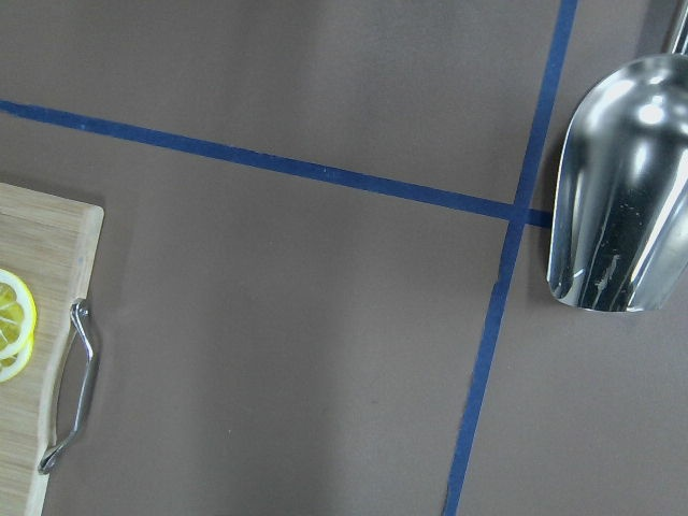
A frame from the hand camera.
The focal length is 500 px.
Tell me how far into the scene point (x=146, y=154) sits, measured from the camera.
32.6 centimeters
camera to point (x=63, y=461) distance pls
33.8 centimeters
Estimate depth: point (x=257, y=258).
32.6 centimeters
